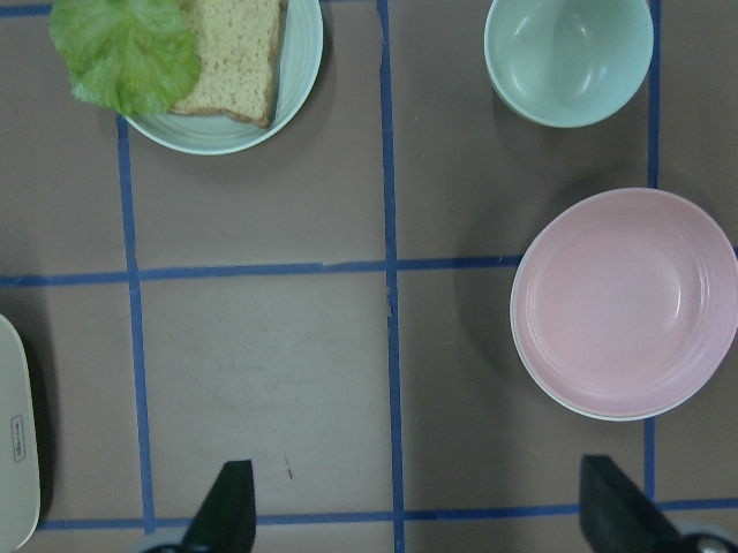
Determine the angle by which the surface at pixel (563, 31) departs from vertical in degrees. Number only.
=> 85
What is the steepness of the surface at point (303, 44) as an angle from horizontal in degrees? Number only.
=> 23
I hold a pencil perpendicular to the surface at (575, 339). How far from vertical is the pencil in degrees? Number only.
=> 3
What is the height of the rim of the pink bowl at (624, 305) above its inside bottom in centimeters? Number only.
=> 2.6
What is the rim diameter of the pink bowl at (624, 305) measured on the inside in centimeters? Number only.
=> 19.7
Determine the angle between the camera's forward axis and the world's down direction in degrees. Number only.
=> 4
